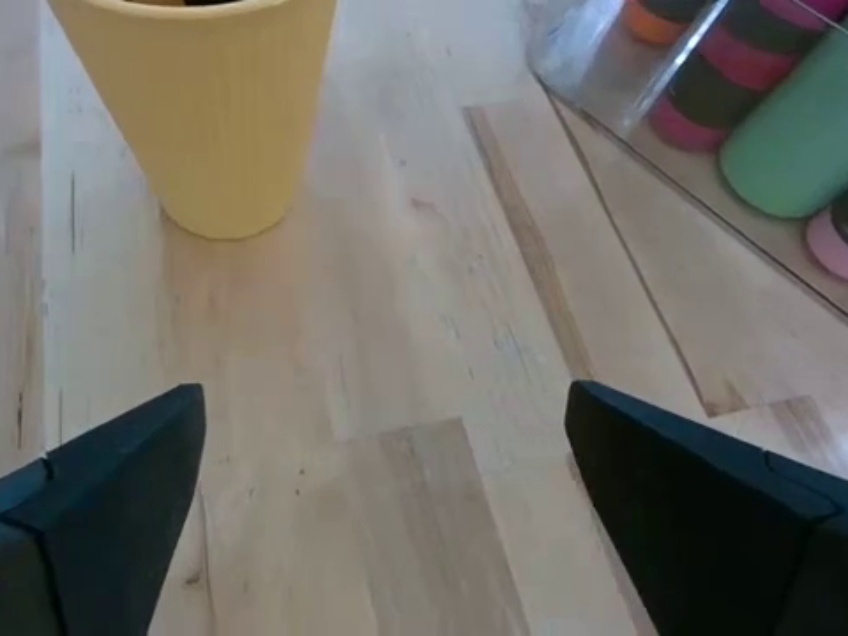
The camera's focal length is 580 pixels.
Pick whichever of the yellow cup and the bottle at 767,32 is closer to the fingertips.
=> yellow cup
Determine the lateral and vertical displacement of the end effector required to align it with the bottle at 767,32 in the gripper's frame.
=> right by 13.9 cm, up by 7.9 cm
